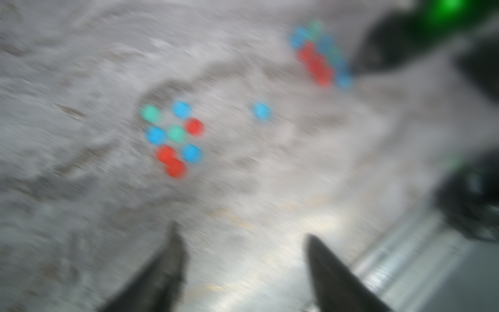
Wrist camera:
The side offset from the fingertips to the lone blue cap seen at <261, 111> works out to 3 cm to the right.
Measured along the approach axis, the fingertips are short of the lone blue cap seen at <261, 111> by 25 cm.
